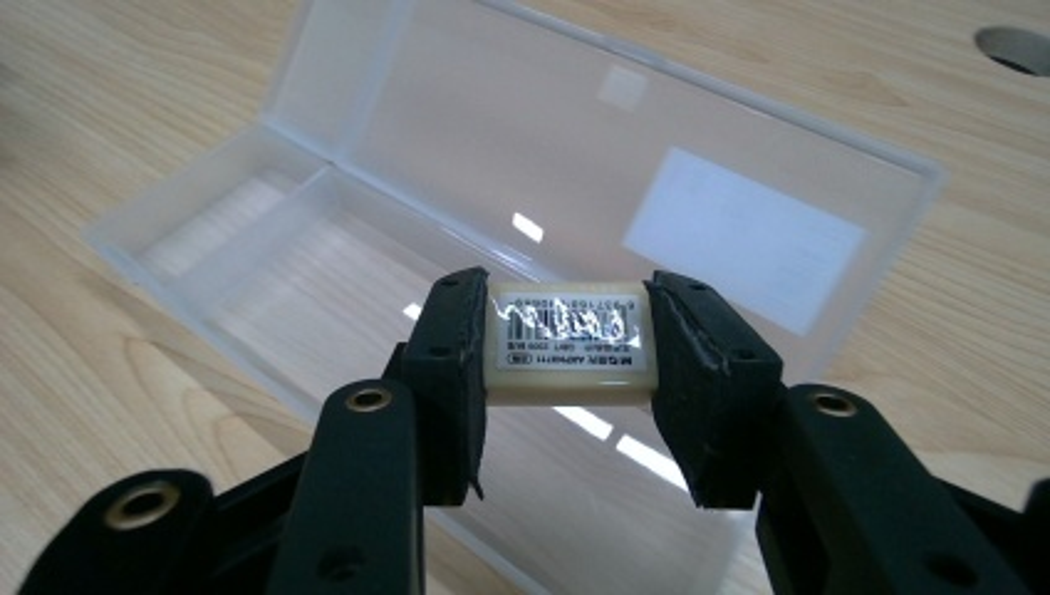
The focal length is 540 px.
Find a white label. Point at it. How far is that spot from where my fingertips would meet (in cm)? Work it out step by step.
Where the fingertips would meet: at (566, 328), depth ≈ 11.2 cm
White label: at (741, 236), depth ≈ 14.5 cm
Ahead = object depth − fingertip depth = 14.5 − 11.2 = 3.3 cm
Right of the fingertips ≈ 5.0 cm
Down from the fingertips ≈ -2.3 cm
Distance = √(ahead² + right² + down²) = √(3.3² + 5.0² + (-2.3)²) = 6.4 cm
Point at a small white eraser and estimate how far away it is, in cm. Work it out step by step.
Position in the image: (570, 345)
Edges: (570, 283), (570, 405)
Span in pixels = 405 − 283 = 122 px
Actual span ≈ 2.3 cm
Distance from the camera = focal length × actual span / span in pixels = 540 × 2.3 / 122 = 10.2 cm
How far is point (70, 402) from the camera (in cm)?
16.0
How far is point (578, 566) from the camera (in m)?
0.138
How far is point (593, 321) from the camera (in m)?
0.097
